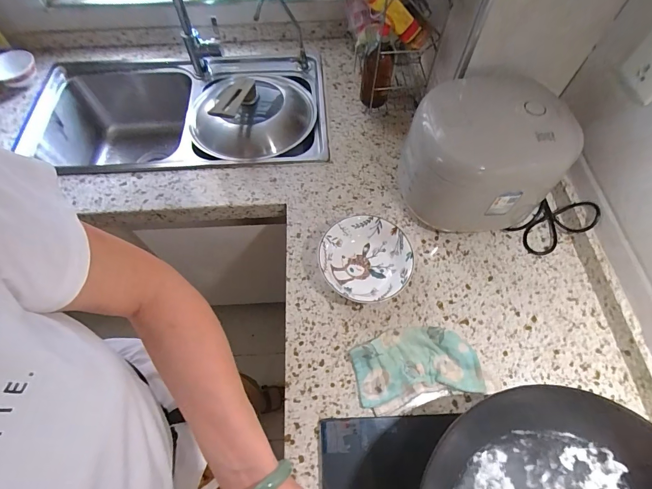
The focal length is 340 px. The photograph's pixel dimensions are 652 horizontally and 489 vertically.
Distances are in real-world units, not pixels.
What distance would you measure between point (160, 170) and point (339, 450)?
0.668 metres

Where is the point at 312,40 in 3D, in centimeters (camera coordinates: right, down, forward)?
(-4.0, -60.1, 99.7)

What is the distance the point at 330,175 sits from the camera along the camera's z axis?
30.11 inches

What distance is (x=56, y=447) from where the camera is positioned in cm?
21.0

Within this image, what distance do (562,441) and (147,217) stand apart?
820 millimetres

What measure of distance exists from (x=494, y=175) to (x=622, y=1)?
36.8cm

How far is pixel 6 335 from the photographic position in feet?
0.620

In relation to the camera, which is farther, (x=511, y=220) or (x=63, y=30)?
(x=63, y=30)

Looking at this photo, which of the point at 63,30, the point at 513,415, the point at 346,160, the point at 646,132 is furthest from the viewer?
the point at 63,30

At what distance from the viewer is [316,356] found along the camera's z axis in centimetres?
58.7

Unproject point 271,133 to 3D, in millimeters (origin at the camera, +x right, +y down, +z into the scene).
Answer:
(-133, -272, 832)

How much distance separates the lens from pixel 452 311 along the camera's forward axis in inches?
24.57

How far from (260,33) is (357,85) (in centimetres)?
33.9

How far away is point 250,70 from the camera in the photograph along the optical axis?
93.6 cm

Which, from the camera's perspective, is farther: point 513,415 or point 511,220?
point 511,220

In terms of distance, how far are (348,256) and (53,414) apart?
0.511m

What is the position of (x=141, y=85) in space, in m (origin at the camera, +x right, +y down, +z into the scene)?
(-0.536, -0.461, 0.985)

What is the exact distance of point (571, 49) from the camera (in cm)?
63.2

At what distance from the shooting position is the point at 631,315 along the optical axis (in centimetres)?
57.7

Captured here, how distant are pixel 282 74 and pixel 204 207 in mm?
470

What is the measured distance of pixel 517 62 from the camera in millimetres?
629

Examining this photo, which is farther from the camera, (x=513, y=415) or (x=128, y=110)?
(x=128, y=110)

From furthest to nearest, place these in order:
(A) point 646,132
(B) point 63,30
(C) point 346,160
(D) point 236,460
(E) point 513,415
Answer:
(B) point 63,30 → (C) point 346,160 → (A) point 646,132 → (E) point 513,415 → (D) point 236,460
